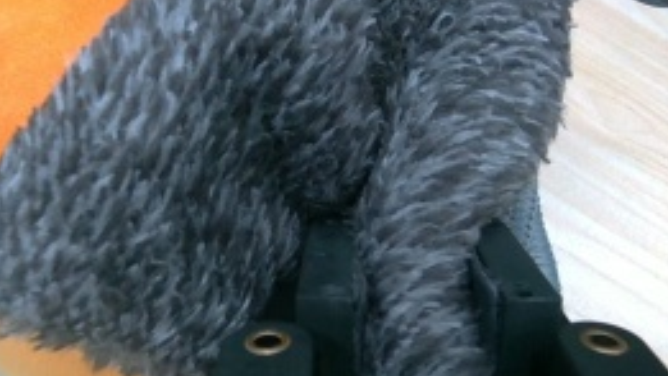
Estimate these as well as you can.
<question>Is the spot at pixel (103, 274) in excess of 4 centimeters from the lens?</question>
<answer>yes</answer>
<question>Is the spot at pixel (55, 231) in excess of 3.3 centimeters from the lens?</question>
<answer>yes</answer>
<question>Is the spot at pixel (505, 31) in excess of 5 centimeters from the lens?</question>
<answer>yes</answer>
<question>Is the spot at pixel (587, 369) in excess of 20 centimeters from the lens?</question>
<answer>no</answer>
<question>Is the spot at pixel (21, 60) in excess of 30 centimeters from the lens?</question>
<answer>no</answer>
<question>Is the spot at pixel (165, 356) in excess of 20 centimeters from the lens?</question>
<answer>no</answer>
